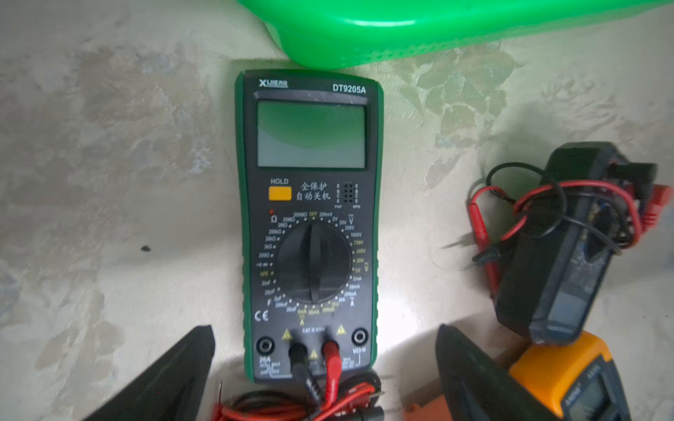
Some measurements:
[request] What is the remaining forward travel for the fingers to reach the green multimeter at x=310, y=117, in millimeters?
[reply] 76 millimeters ahead.
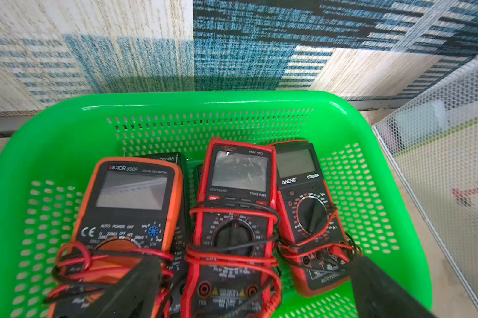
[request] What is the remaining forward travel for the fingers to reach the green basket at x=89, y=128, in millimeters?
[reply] 119 millimeters ahead.
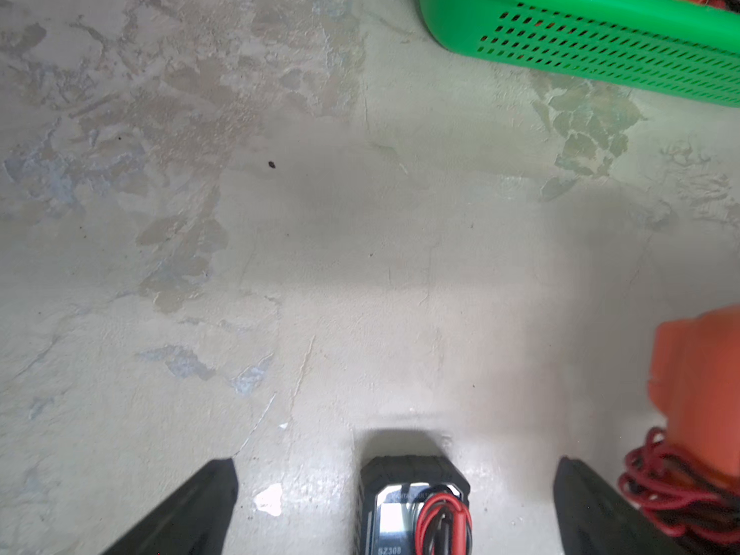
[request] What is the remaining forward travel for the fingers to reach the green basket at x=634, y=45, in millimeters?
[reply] 178 millimeters ahead.
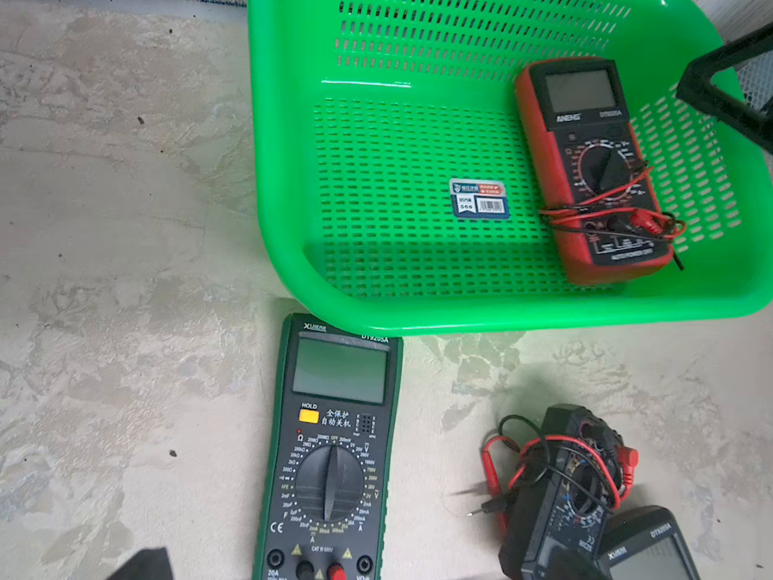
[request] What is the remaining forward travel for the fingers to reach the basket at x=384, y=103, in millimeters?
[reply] 336 millimeters ahead.
